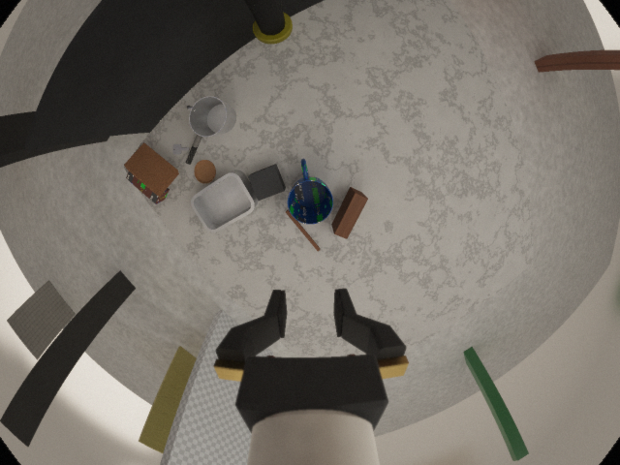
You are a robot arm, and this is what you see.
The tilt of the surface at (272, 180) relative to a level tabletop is 0°.
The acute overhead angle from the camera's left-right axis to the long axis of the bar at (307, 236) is 53°.
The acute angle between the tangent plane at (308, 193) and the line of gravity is 90°.
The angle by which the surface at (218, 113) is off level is 0°.
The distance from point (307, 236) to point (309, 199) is 9.7 cm.
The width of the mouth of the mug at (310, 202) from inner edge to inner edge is 8.9 cm.
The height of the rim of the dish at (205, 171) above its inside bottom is 0.7 cm.
